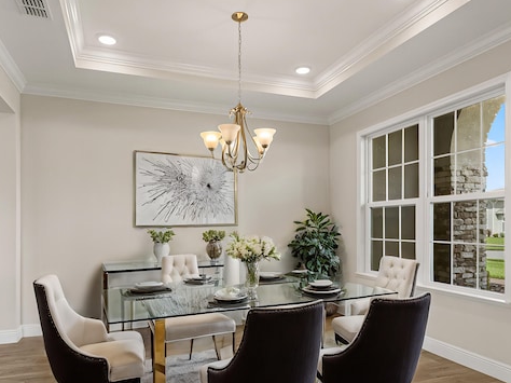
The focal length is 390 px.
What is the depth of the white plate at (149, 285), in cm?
290.4
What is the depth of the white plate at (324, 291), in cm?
271.5
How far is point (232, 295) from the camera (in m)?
2.521
